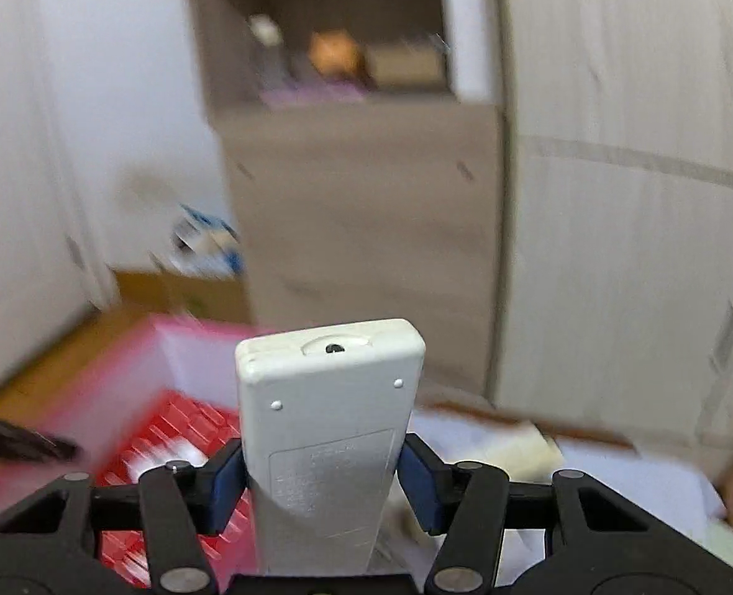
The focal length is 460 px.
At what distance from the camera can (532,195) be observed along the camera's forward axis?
0.568 m

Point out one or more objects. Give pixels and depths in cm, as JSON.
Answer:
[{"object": "white remote", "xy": [327, 410], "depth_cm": 10.6}]

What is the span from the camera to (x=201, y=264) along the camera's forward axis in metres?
1.082

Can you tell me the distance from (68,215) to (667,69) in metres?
1.630

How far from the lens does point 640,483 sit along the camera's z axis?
1.090ft

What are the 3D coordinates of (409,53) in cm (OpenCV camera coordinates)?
(7.8, -40.4, 69.0)

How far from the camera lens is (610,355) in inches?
24.64

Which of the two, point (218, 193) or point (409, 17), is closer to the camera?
point (409, 17)

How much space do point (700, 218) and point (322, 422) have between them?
2.008ft

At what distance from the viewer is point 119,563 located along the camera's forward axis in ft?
0.838

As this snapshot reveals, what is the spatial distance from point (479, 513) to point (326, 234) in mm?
684

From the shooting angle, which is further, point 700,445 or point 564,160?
point 700,445

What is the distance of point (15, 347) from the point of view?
1151 mm

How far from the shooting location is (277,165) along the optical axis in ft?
2.330

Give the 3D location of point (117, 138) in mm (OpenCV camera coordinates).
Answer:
(-762, -524, 1247)

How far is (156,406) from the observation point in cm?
41.7

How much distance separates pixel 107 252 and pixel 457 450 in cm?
152.6

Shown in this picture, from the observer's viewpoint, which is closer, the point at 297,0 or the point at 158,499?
the point at 158,499
